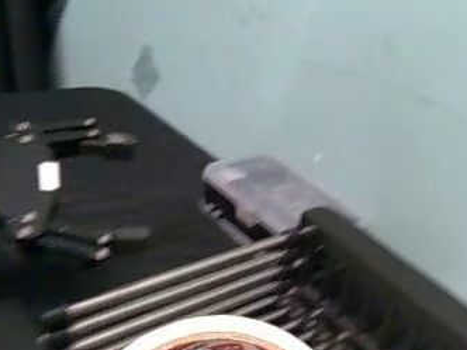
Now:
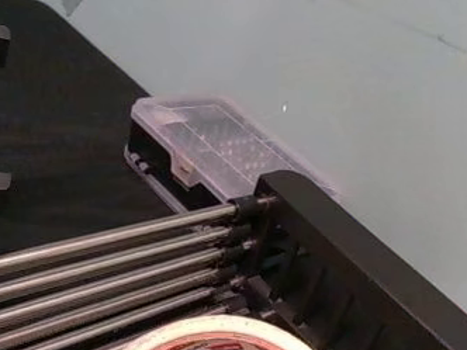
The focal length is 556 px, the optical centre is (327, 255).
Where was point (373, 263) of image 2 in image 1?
[386, 266]
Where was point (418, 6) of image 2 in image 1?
[406, 76]
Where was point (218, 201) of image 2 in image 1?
[273, 233]
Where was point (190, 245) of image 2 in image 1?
[257, 266]
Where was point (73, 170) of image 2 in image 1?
[166, 223]
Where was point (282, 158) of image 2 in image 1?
[319, 196]
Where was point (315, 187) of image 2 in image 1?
[343, 217]
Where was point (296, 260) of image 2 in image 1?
[333, 271]
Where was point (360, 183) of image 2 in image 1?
[381, 209]
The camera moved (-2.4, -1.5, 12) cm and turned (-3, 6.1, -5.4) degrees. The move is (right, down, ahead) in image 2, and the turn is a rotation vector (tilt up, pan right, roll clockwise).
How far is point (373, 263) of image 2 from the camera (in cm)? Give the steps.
In image 1: (386, 266)
Lens distortion: small
Without the rotation = (386, 266) rotated by (3, -6.1, 5.4) degrees = (327, 240)
Parallax in x = 327 − 373 = -46 px
Pixels from centre = 327 − 327 = 0 px
Depth = (focal length × move right − pixels from centre × move ahead) / parallax = (556 × (-2.4) − 0 × 12) / (-46) = (-1334.4 − 0) / (-46) = -1334.4 / (-46) = 29.0 cm
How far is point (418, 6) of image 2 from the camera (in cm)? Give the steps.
In image 1: (406, 76)
Lens distortion: small
Without the rotation = (406, 76) rotated by (3, -6.1, 5.4) degrees = (365, 51)
Parallax in x = 365 − 418 = -53 px
Pixels from centre = 365 − 327 = 38 px
Depth = (focal length × move right − pixels from centre × move ahead) / parallax = (556 × (-2.4) − 38 × 12) / (-53) = (-1334.4 − 456) / (-53) = -1790.4 / (-53) = 33.8 cm
